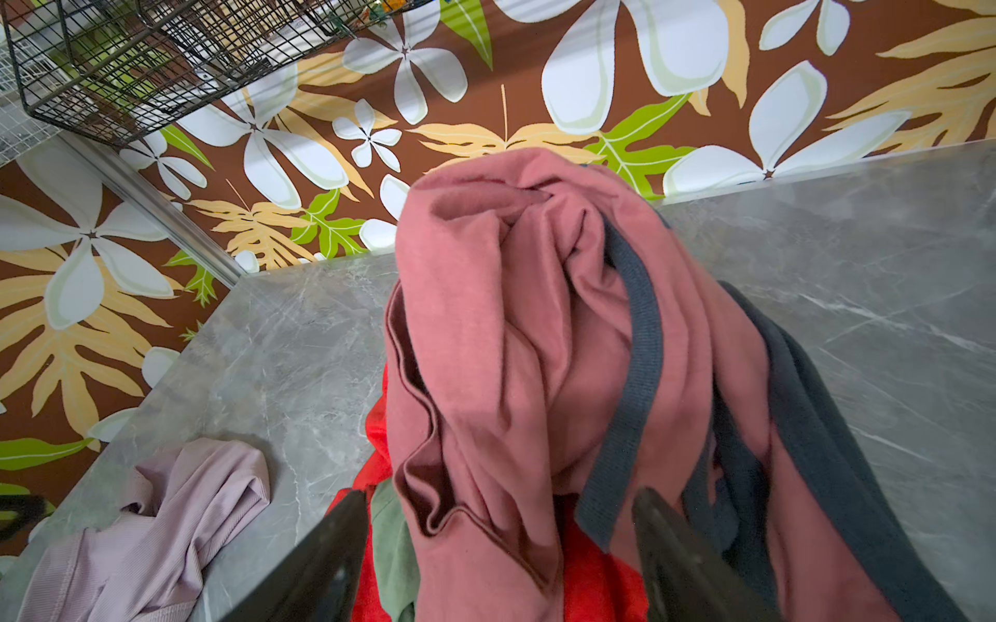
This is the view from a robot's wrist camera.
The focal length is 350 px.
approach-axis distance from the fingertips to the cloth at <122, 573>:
12.2 cm
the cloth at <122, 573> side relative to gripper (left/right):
left
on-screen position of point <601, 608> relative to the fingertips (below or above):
below
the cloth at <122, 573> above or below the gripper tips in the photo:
below
